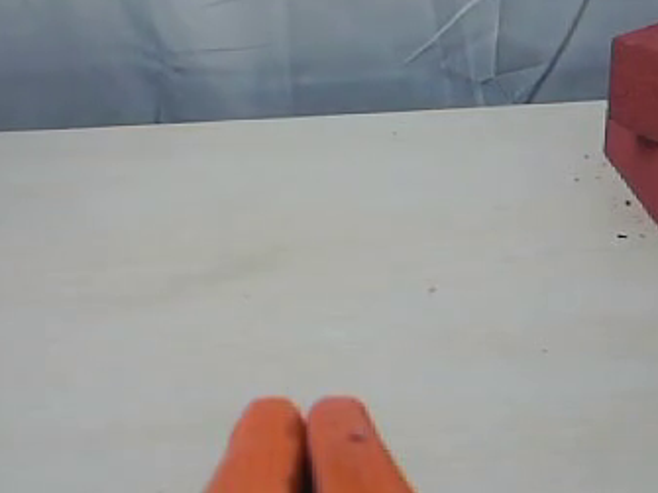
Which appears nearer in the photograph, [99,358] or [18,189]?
[99,358]

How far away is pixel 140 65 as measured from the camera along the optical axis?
0.712 m

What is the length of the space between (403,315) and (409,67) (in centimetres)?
29.5

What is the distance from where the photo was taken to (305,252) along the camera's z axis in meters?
0.530

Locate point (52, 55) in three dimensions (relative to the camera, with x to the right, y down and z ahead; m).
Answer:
(-0.205, -0.141, 0.707)

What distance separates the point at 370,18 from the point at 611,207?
0.781 ft

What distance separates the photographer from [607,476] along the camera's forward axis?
37.9 centimetres

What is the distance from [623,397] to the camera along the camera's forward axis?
417 mm

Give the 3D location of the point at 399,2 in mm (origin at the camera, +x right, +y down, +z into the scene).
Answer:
(51, -175, 693)

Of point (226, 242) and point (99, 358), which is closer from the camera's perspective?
point (99, 358)

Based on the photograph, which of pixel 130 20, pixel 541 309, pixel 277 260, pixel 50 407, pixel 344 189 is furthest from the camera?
pixel 130 20

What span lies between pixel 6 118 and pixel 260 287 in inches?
13.16

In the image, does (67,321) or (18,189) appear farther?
(18,189)

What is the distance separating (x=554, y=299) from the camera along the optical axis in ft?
1.582

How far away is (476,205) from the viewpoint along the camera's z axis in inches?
22.37

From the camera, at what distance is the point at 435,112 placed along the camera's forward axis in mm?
687

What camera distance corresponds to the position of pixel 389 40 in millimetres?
707

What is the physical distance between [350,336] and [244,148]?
0.229m

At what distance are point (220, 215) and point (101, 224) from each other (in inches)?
2.78

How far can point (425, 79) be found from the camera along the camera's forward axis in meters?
0.723

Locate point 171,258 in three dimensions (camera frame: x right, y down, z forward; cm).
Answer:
(-8.6, 0.6, 52.9)

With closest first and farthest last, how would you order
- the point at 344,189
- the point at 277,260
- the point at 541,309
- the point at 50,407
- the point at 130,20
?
the point at 50,407, the point at 541,309, the point at 277,260, the point at 344,189, the point at 130,20

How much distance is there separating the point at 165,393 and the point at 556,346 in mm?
179
